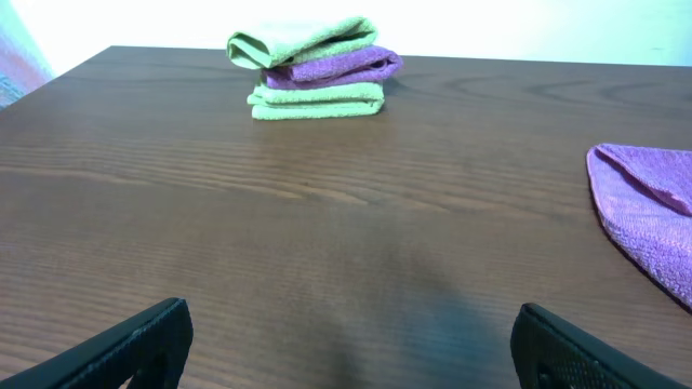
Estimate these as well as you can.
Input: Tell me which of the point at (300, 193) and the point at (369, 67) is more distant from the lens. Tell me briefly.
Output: The point at (369, 67) is more distant.
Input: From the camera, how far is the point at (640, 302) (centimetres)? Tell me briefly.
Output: Looks like 24.3 cm.
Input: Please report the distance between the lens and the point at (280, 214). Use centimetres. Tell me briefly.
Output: The depth is 31.5 cm.
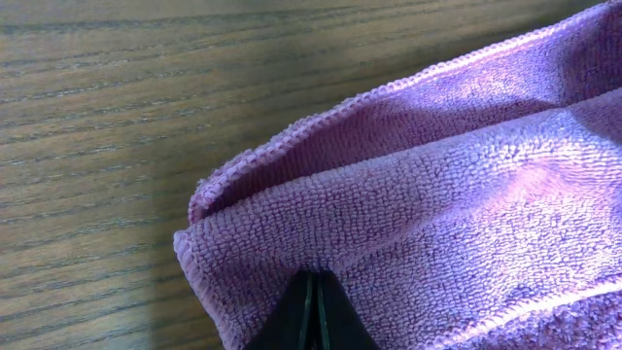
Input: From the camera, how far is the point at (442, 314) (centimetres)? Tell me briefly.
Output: Looks like 9.2 cm.
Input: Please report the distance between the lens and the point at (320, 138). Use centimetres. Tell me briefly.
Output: The depth is 9.6 cm.
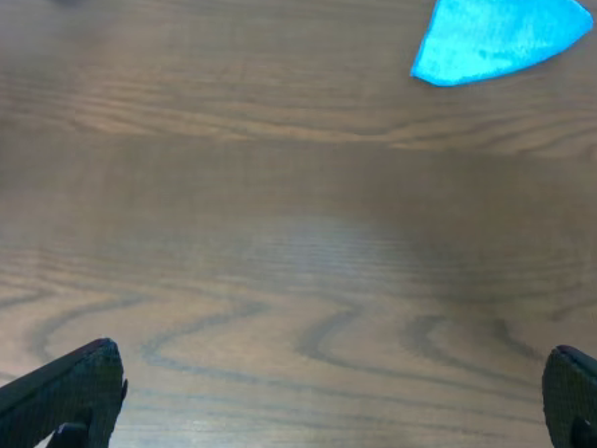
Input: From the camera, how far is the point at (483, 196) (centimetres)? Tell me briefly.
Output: Looks like 43.2 cm.
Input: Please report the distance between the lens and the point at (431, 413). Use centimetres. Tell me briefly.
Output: The depth is 35.2 cm.
